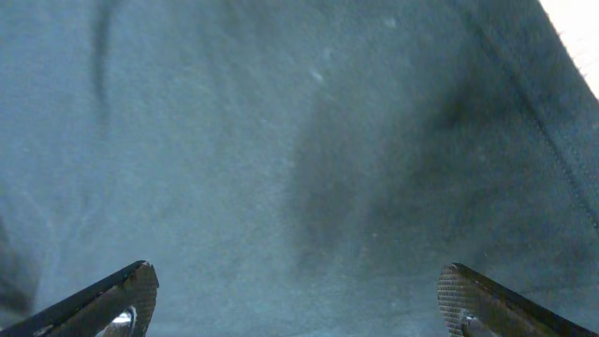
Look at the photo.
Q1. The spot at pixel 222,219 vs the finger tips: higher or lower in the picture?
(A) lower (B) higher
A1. B

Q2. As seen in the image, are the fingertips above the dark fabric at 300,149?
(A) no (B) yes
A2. A

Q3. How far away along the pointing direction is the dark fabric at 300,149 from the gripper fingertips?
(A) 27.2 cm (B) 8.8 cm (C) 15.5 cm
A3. B

